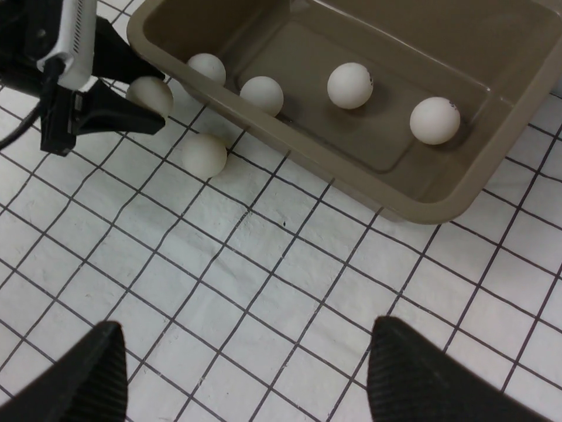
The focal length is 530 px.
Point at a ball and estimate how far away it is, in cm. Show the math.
Position in the image: (436, 116)
Endpoints: (418, 104), (451, 137)
Apparent span = √((451 - 418)² + (137 - 104)²) = 47 px
Actual span ≈ 3.9 cm
Distance from the camera = focal length · actual span / apparent span = 530 · 3.9 / 47 = 44.0 cm
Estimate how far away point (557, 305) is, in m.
0.414
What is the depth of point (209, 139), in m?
0.462
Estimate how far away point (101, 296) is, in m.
0.448
